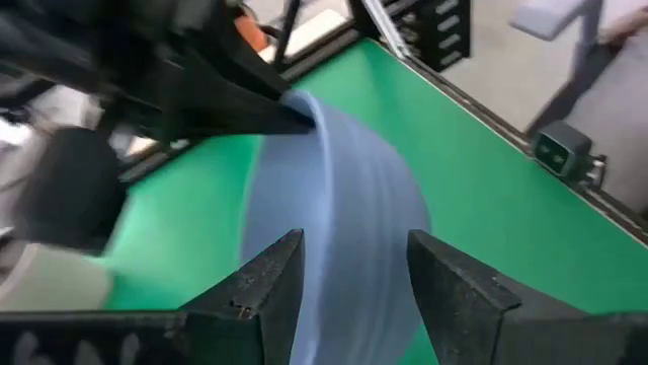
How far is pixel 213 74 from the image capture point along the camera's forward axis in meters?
0.146

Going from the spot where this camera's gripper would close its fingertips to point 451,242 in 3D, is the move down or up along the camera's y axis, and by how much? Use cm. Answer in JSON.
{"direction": "down", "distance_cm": 4.6}

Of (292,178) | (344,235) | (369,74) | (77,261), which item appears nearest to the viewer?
(344,235)

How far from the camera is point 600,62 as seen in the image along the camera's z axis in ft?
2.340

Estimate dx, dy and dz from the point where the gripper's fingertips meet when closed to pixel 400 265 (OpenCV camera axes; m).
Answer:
(0.017, 0.010, 0.011)

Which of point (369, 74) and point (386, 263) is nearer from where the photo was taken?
point (386, 263)

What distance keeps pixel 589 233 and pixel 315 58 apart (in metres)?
0.521

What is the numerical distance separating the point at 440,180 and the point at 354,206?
33.8 centimetres

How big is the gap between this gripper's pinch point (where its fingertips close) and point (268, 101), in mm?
92

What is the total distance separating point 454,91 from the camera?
0.495 m

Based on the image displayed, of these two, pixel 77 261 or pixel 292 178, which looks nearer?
pixel 292 178

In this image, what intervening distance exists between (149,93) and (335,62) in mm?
540

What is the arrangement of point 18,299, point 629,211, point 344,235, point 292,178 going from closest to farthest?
1. point 344,235
2. point 292,178
3. point 629,211
4. point 18,299

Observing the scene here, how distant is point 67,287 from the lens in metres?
0.448

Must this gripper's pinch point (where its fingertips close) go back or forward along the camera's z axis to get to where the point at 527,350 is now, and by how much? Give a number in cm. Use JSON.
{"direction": "back", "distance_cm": 5.7}

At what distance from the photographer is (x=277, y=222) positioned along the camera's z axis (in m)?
0.217

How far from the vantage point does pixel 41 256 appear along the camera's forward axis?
1.363 feet

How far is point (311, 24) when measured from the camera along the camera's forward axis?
0.722 m

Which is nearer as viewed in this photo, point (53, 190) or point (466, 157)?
point (53, 190)

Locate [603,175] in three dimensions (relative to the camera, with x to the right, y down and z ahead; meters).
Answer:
(0.294, -0.011, 0.344)

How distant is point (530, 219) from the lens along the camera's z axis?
1.179ft

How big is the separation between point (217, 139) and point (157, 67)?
1.677 feet

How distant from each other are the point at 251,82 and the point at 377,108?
38.6 centimetres

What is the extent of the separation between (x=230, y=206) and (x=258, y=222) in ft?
1.049

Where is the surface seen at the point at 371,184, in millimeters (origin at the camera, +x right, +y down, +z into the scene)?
(16, -1, 122)

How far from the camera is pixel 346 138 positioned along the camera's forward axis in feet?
0.421

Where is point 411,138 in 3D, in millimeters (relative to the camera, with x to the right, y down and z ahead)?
(122, -69, 474)
